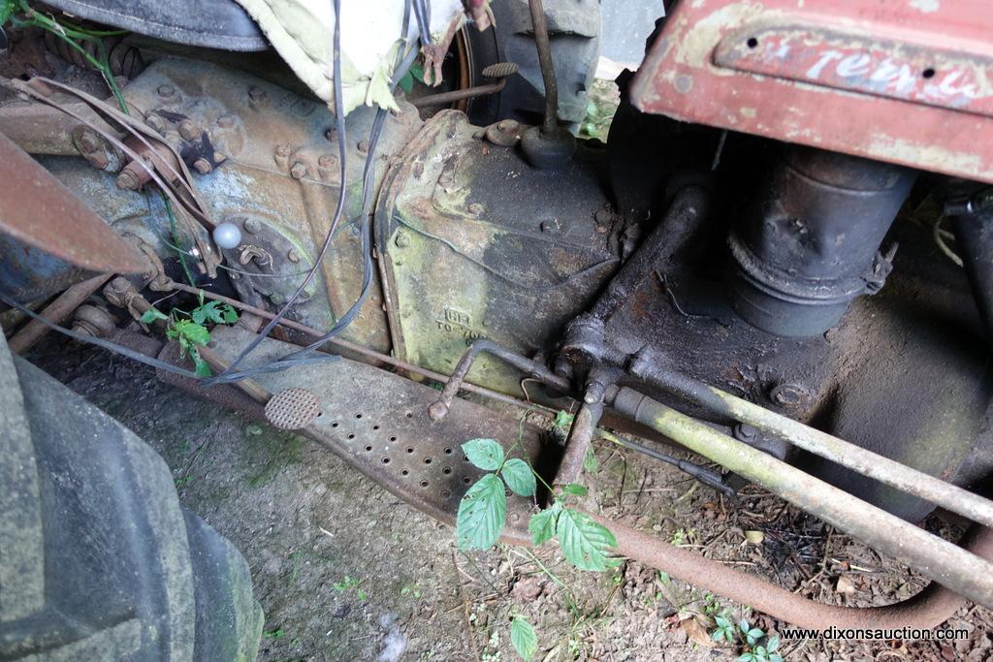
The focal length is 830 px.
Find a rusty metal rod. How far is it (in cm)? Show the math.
Position in the image: (357, 347)
Endpoints: (172, 285), (550, 410)
Apparent size = sqrt((550 - 172)**2 + (410 - 285)**2) = 398 px
Real size ~ 64.5 cm
Depth = focal length * real size / apparent size = 830 * 64.5 / 398 = 134.5 cm
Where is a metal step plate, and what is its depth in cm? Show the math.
Position in the image: (385, 425)
Endpoints: (171, 344), (531, 502)
Apparent size = sqrt((531 - 171)**2 + (502 - 344)**2) = 393 px
Real size ~ 59.4 cm
Depth = focal length * real size / apparent size = 830 * 59.4 / 393 = 125.5 cm
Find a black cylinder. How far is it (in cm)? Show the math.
Position in the image: (814, 239)
Endpoints: (752, 325), (871, 162)
Apparent size = sqrt((871 - 752)**2 + (325 - 162)**2) = 202 px
Real size ~ 22.8 cm
Depth = focal length * real size / apparent size = 830 * 22.8 / 202 = 93.7 cm
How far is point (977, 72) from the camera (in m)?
0.745
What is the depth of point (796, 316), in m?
0.999
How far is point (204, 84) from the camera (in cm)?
124.7
